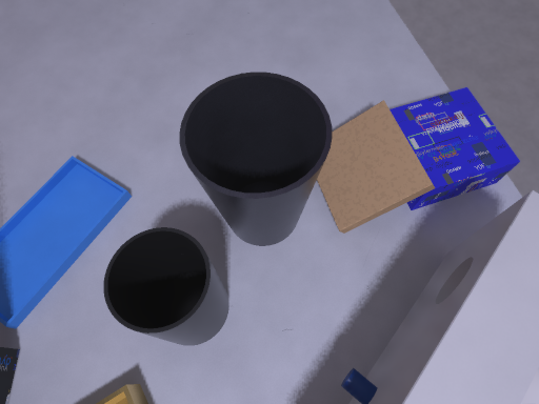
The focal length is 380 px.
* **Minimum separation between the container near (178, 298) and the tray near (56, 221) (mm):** 70 mm
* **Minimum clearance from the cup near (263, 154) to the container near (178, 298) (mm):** 24 mm
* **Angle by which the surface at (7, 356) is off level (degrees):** 90°
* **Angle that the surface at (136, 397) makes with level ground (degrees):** 89°
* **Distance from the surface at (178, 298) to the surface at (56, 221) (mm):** 120 mm
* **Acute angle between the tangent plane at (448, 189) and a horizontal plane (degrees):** 90°
